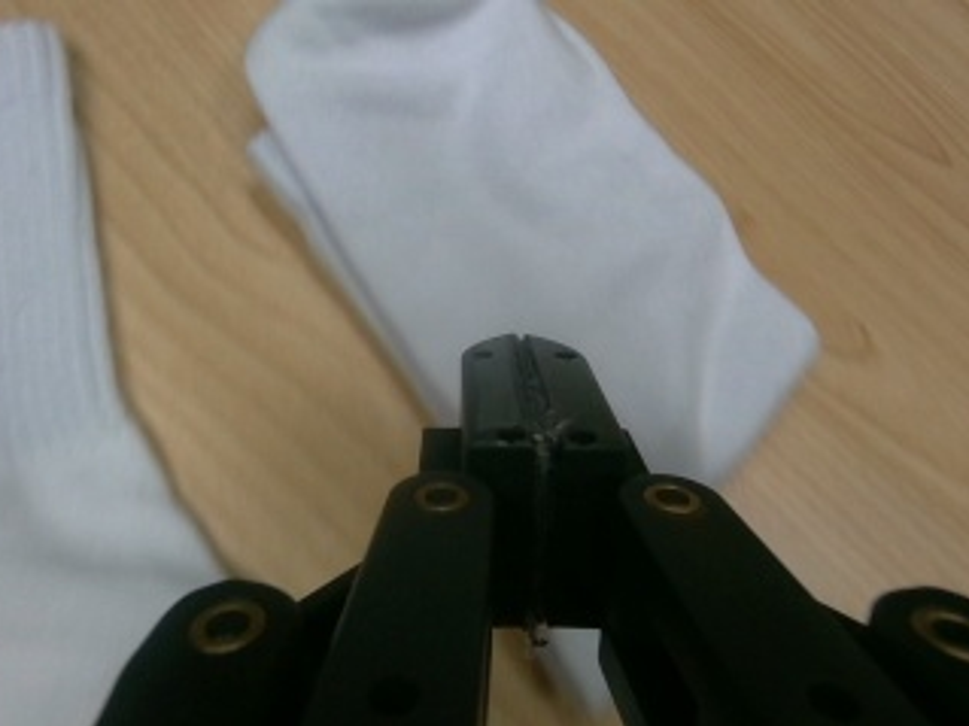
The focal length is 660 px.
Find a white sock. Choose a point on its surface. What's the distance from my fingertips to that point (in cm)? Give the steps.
Where the fingertips would meet: pixel (503, 402), depth ≈ 11.2 cm
White sock: pixel (499, 205), depth ≈ 14.8 cm
Forward = object depth − fingertip depth = 14.8 − 11.2 = 3.6 cm
Right of the fingertips ≈ 0.2 cm
Down from the fingertips ≈ -4.2 cm
Straight-line distance = √(forward² + right² + down²) = √(3.6² + 0.2² + (-4.2)²) = 5.5 cm
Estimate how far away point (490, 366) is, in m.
0.097
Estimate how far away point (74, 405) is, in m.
0.132
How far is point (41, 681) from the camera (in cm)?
11.7
